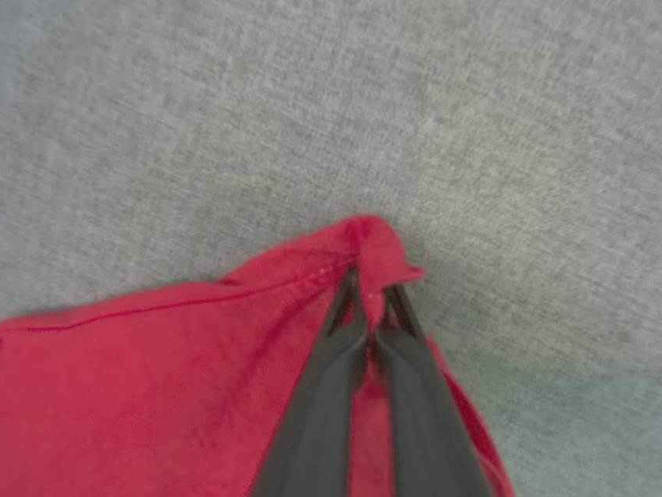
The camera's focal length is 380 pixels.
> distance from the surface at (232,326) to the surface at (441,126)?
About 71 mm, straight-line.
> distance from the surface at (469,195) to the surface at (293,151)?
About 44 mm, straight-line.
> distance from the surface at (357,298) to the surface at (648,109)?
About 80 mm, straight-line.
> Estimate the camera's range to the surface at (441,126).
I'd estimate 88 mm.
